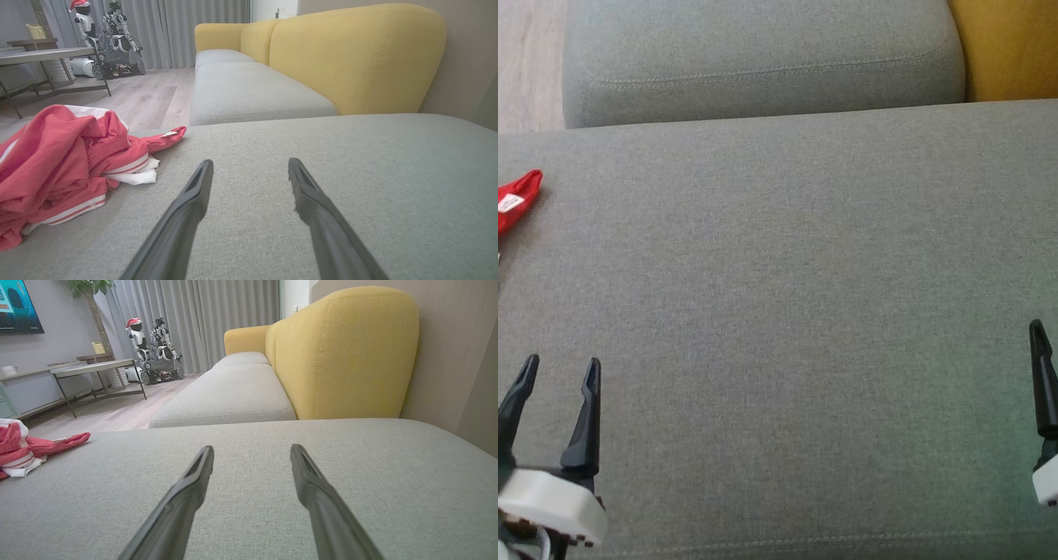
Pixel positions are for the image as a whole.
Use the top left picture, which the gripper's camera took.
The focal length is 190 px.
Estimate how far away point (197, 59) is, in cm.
211.3
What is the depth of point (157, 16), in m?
3.04
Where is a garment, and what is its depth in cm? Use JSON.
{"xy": [66, 163], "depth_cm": 21.3}
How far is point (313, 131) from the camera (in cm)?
42.3
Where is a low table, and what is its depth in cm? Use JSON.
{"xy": [47, 54], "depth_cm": 137.6}
